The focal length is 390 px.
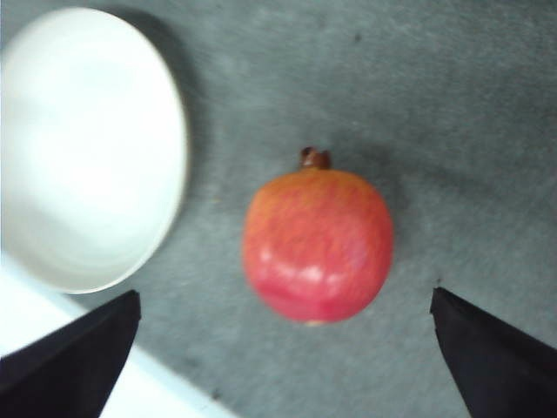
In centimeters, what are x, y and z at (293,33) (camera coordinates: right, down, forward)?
(0.5, -10.7, 24.2)

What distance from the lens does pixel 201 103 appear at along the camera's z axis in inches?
10.58

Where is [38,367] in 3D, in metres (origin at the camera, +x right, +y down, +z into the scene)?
(-0.049, 0.032, 0.079)

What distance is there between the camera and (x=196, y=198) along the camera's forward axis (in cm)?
27.5

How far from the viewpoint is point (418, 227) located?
0.22 m

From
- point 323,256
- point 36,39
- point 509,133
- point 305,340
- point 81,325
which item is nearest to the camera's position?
point 81,325

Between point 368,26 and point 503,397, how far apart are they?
0.20 m

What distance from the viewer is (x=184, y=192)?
28.0cm

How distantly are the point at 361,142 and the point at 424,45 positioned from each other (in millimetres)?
60

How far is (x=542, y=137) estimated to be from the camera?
0.642 ft

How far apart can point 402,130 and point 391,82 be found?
0.091 feet

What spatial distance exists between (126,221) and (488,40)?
25.8cm

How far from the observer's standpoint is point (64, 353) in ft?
0.28

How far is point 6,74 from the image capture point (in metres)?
0.31

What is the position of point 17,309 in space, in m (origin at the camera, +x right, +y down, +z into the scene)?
(-0.238, 0.090, 0.349)

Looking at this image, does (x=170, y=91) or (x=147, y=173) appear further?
(x=147, y=173)

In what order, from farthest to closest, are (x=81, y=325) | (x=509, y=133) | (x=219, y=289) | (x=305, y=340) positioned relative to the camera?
(x=219, y=289)
(x=305, y=340)
(x=509, y=133)
(x=81, y=325)

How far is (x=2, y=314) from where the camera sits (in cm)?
35.8

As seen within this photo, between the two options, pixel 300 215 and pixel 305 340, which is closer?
pixel 300 215

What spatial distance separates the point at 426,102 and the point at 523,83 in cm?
4.6

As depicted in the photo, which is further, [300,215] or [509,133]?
[509,133]

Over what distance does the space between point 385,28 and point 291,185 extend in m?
0.11

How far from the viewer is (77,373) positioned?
0.09 m
